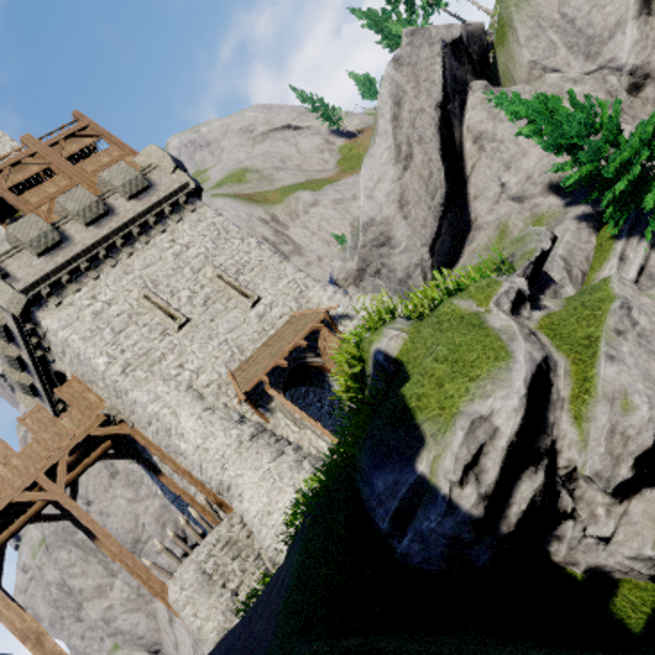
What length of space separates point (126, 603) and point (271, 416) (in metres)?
43.4

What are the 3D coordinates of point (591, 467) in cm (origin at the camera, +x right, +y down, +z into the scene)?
(321, 174, 707)

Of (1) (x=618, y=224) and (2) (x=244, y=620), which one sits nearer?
(2) (x=244, y=620)

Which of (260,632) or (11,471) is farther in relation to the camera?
(11,471)

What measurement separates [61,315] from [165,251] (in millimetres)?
5507

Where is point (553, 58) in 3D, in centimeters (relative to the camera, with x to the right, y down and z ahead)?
(1275, -1518, 3467)

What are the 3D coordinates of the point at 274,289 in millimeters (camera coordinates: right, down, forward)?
(-2472, -1653, 26004)

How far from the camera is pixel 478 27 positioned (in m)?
39.0

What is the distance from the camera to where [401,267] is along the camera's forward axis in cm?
3388

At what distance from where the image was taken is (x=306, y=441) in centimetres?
2185

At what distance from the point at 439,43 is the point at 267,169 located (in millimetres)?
34636

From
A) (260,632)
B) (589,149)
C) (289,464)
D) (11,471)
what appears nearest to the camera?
(260,632)

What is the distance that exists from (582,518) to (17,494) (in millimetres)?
21164

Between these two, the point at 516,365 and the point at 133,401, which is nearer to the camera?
the point at 516,365

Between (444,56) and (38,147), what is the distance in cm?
2328

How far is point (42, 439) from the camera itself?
22.7 m

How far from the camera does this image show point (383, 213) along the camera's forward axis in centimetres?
3391

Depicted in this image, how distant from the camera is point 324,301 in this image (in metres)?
25.9

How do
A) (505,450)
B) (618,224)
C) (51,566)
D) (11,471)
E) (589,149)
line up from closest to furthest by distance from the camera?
(505,450) < (11,471) < (589,149) < (618,224) < (51,566)

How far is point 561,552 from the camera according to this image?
25.4 feet

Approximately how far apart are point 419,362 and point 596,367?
2.61m

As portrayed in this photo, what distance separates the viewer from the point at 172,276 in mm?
25243

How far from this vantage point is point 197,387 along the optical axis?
2224 cm
